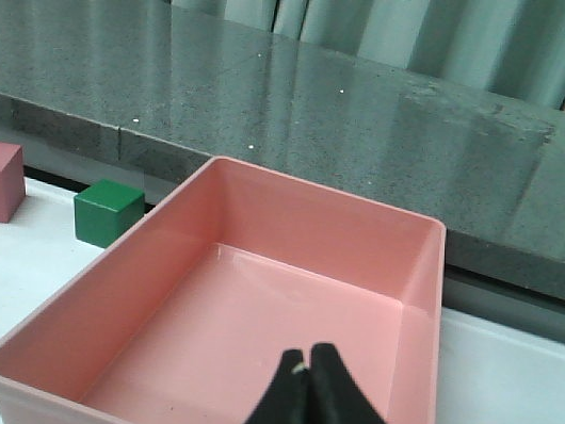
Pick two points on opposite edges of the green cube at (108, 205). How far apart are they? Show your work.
Actual size ≈ 6.4 cm
Edge pixels: (96, 244), (116, 183)
Size in pixels = sqrt((116 - 96)^2 + (244 - 183)^2) = 64 px
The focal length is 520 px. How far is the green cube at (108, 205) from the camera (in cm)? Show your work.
Depth = focal length * actual size / size in pixels = 520 * 6.4 / 64 = 52.0 cm
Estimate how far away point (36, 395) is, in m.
0.263
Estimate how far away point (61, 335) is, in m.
0.329
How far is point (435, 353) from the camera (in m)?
0.355
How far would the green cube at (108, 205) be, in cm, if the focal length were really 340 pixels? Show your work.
Depth = focal length * actual size / size in pixels = 340 * 6.4 / 64 = 34.0 cm
